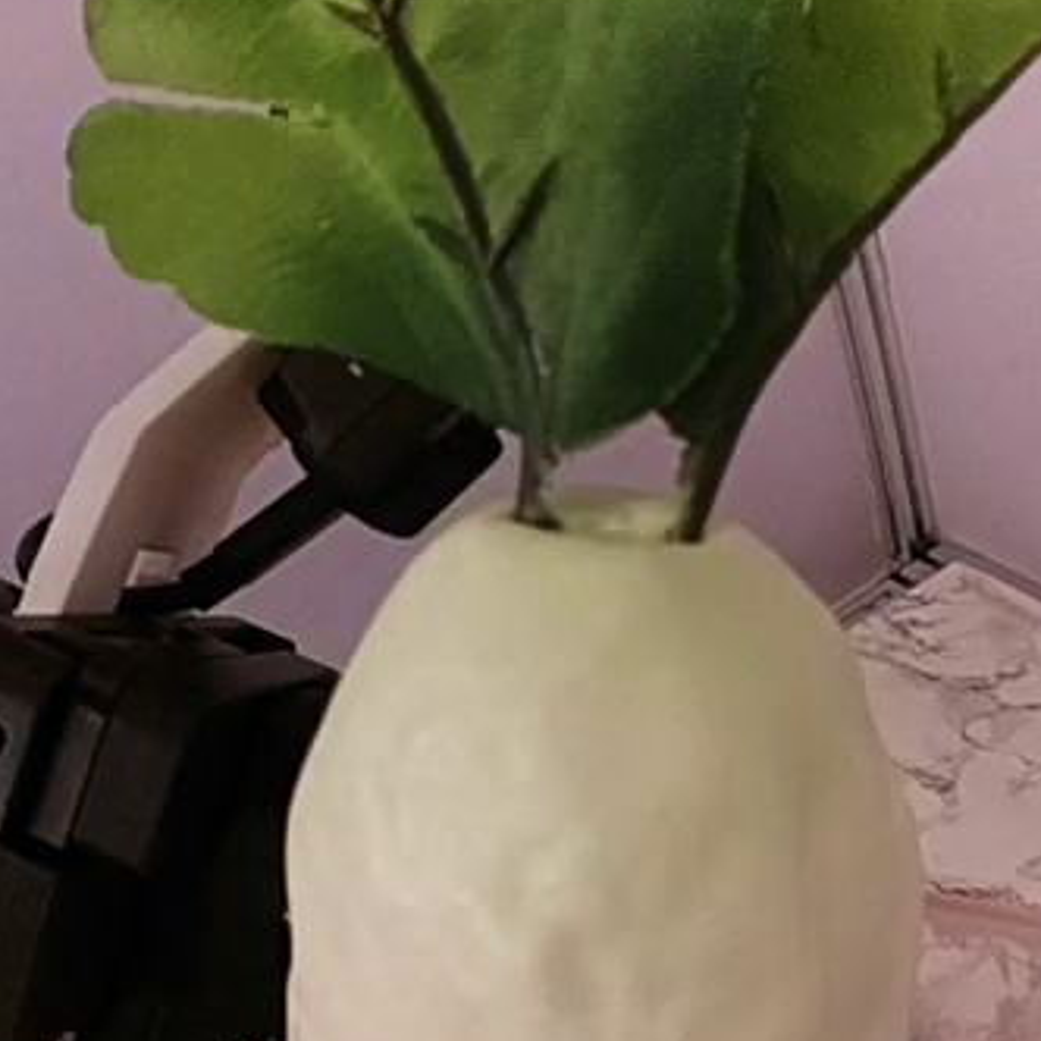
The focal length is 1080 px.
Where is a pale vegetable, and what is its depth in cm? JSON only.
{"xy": [606, 838], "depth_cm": 6.4}
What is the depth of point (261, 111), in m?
0.07
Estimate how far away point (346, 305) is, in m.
0.07
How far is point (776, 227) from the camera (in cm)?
7.0
